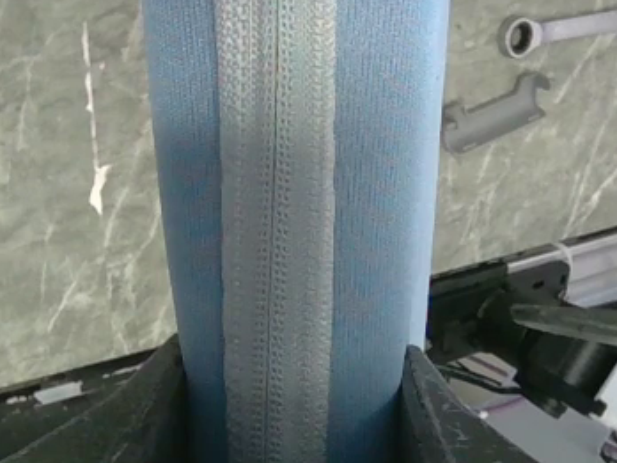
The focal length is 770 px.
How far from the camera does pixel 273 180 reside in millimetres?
101

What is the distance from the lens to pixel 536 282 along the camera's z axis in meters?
0.732

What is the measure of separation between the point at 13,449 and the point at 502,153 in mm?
445

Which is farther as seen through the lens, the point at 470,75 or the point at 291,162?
the point at 470,75

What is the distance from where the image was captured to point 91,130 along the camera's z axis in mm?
461

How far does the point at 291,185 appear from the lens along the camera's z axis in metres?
0.101

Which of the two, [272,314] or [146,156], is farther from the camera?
[146,156]

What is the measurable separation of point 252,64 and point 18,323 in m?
0.424

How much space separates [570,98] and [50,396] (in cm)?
49.6

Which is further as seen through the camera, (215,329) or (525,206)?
(525,206)

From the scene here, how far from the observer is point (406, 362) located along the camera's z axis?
0.388ft

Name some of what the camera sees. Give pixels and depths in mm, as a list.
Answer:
- wrench [591,20]: 656 mm
- umbrella [298,82]: 98 mm

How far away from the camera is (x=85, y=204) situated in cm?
47.5

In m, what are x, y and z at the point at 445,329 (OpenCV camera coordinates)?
(0.123, 0.087, 0.674)

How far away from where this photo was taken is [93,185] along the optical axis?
0.473 m

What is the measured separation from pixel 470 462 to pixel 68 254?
1.402ft

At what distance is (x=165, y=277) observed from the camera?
0.522 meters

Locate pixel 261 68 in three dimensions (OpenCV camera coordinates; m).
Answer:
(-0.006, -0.020, 0.098)
